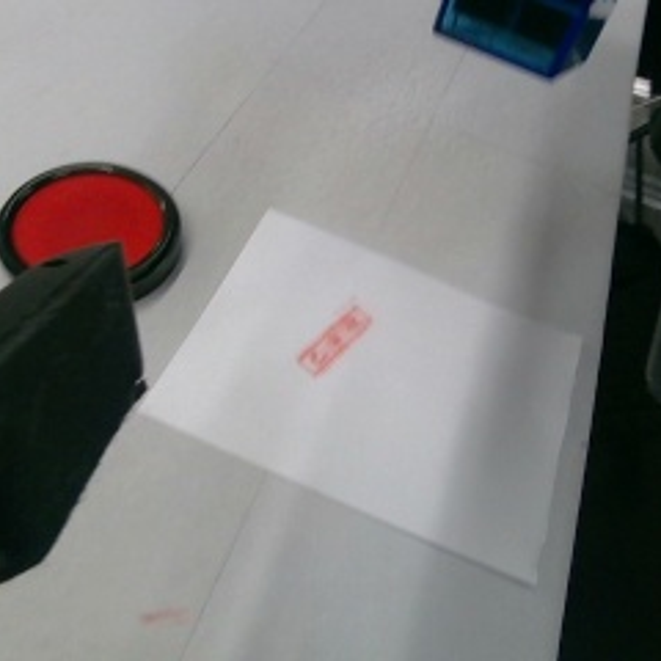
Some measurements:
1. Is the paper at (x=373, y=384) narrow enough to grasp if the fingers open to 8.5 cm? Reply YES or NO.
NO
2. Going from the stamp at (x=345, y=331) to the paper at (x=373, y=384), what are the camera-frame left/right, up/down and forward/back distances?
right by 1 cm, then down by 2 cm, then back by 1 cm
